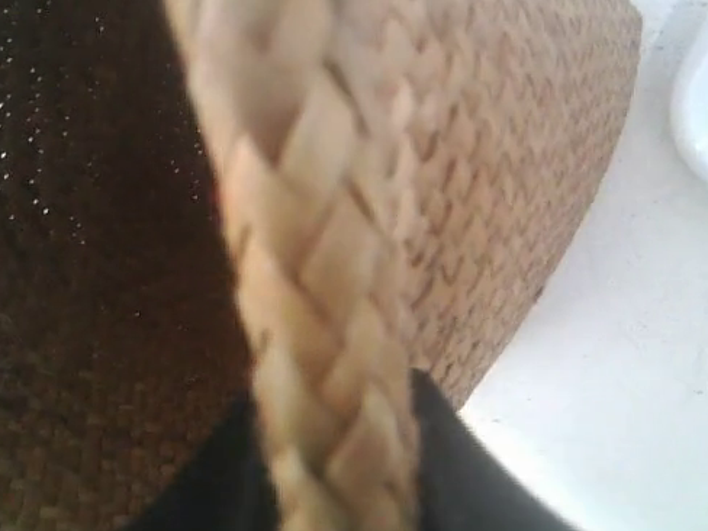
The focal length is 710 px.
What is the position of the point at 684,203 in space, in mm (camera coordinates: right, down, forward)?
(119, -22, 265)

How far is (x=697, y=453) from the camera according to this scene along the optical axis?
10.97 inches

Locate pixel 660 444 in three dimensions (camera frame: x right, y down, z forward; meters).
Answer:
(0.119, 0.070, 0.284)

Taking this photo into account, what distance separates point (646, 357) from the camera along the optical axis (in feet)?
0.92

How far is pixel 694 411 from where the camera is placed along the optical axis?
0.28 m

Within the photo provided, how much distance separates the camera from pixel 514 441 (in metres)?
0.31

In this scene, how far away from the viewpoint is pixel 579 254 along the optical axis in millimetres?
285

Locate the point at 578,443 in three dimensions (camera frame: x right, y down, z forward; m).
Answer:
(0.092, 0.073, 0.300)

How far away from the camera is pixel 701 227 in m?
0.26

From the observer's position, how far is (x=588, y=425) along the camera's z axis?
11.67 inches

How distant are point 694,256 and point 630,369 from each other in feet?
0.16

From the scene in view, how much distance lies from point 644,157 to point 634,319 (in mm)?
62

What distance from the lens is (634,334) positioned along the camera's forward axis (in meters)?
0.28

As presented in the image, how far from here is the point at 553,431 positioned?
0.30 metres

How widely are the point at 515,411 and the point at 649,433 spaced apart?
0.05m
